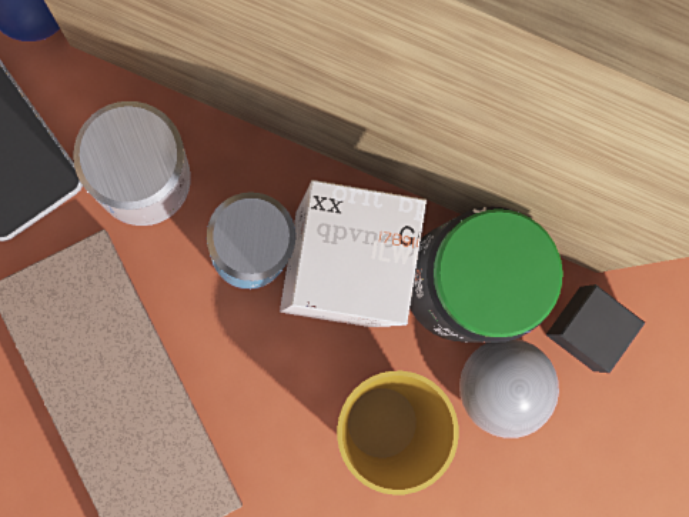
Distance between the box near [353, 256] and the cup near [397, 433] please
Say it as you would aloud. twenty-two centimetres
Are the camera and point [641, 242] more than 97 centimetres apart? Write 1 for yes and 0 for no. 0
For the cup near [397, 433] and the box near [353, 256], whose distance to the camera is larger? the cup
Would you say point [121, 203] lies more than 40 centimetres from where the camera is? Write 1 for yes and 0 for no. 1
Point [612, 52] vs point [266, 277], which is nearer the lens? point [612, 52]
Depth of point [113, 236] from the viewer? Say it as you would aloud. eighty-eight centimetres
Estimate the distance from the camera to point [107, 319]. Say it as you would aloud. eighty-six centimetres
